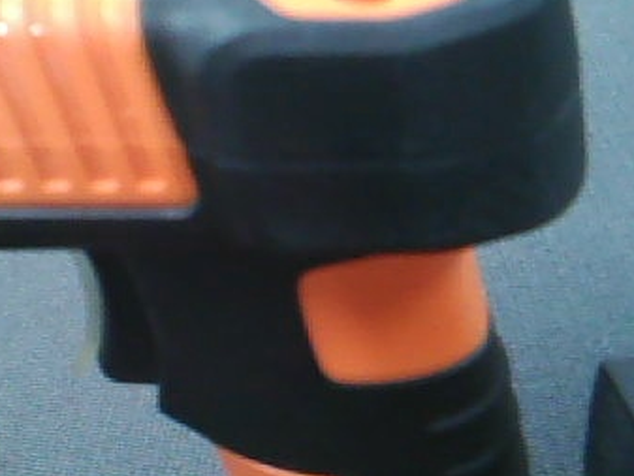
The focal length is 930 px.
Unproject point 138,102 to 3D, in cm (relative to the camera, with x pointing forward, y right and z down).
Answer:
(6.2, -1.2, -0.9)

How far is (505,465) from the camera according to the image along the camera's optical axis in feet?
0.35

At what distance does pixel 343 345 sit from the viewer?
0.289 ft

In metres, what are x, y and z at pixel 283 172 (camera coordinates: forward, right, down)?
(0.065, -0.002, -0.005)

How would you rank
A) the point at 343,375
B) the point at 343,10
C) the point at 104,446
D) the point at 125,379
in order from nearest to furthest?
the point at 343,10 → the point at 343,375 → the point at 125,379 → the point at 104,446

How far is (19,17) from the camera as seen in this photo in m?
0.06

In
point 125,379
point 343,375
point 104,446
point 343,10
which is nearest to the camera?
point 343,10

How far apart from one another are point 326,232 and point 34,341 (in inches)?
10.96

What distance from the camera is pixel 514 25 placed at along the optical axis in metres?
0.06

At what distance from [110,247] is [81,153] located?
0.054 feet

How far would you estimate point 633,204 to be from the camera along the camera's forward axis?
1.014ft

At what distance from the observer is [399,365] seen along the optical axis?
0.301 ft

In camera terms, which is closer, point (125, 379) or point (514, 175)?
point (514, 175)

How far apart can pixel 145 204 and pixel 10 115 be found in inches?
0.47

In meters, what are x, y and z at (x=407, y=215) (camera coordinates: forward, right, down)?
(0.068, 0.007, -0.002)

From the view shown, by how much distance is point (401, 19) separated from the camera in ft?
0.20

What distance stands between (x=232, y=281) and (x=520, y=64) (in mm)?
34

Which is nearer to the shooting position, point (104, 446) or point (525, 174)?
point (525, 174)

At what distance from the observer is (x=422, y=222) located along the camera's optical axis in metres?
0.07

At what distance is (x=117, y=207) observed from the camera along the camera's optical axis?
0.227 ft

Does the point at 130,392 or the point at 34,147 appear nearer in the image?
the point at 34,147

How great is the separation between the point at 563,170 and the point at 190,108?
30 millimetres
